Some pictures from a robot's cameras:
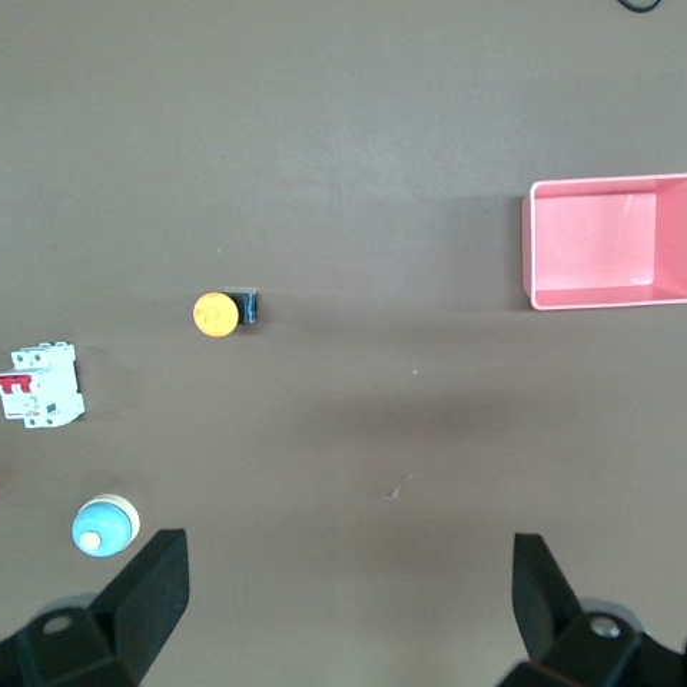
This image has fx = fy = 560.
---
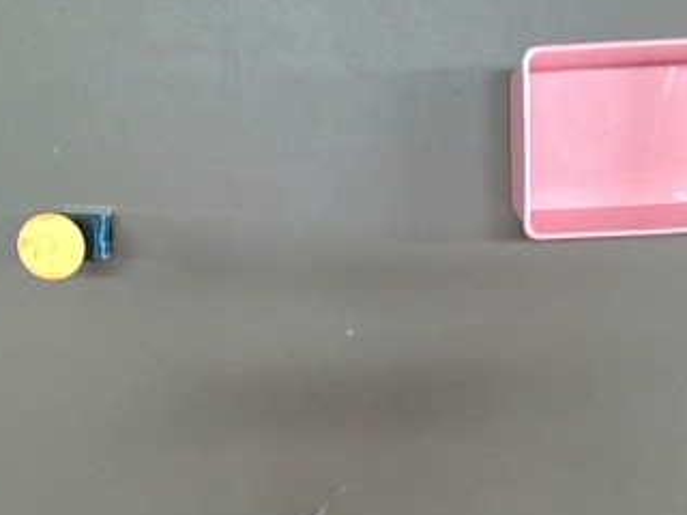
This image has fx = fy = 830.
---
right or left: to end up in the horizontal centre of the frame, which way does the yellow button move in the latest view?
Right.
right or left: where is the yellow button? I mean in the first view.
Left.
